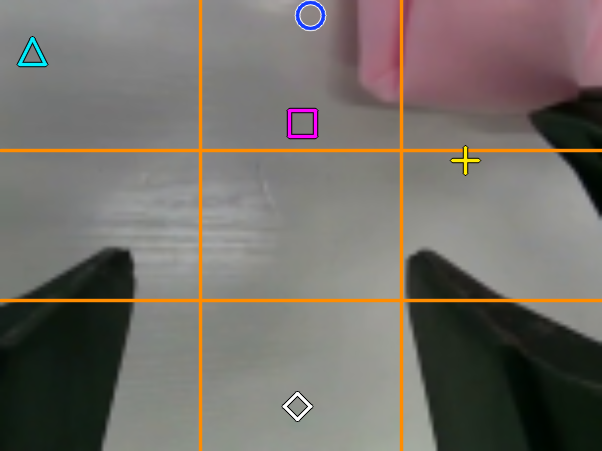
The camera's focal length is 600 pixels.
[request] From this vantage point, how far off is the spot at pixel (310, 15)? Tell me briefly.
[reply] Roughly 21.4 cm from the viewpoint.
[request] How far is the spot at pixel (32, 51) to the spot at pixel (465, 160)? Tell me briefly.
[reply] They're about 18.8 cm apart.
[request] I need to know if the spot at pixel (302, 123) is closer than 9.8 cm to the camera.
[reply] no
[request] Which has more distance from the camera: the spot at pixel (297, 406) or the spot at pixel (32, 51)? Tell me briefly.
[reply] The more distant is the spot at pixel (297, 406).
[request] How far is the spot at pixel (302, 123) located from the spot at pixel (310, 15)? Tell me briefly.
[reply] roughly 4.0 cm
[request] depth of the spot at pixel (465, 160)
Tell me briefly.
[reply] About 27.5 cm from the camera.
